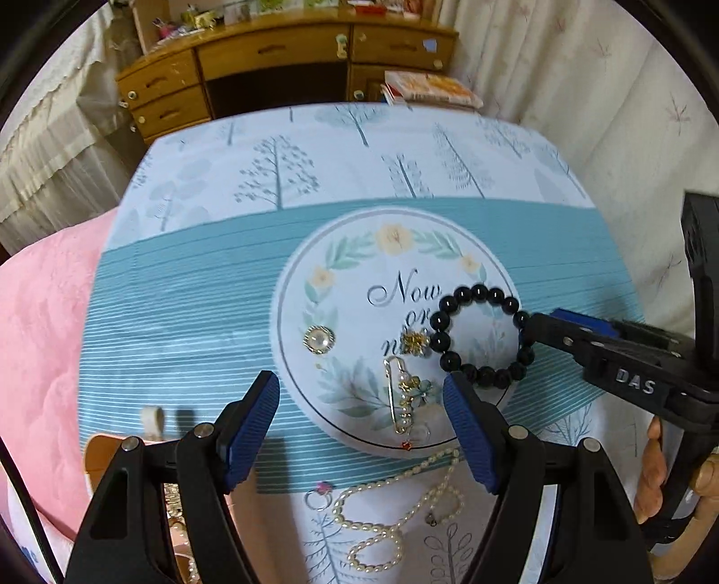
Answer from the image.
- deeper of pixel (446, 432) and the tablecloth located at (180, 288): tablecloth located at (180, 288)
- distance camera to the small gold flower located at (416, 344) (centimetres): 19
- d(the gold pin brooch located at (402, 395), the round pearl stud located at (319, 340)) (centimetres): 7
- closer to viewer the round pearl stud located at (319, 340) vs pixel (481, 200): round pearl stud located at (319, 340)
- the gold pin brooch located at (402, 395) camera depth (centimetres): 18
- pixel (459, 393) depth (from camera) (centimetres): 9
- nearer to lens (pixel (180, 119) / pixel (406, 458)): pixel (406, 458)
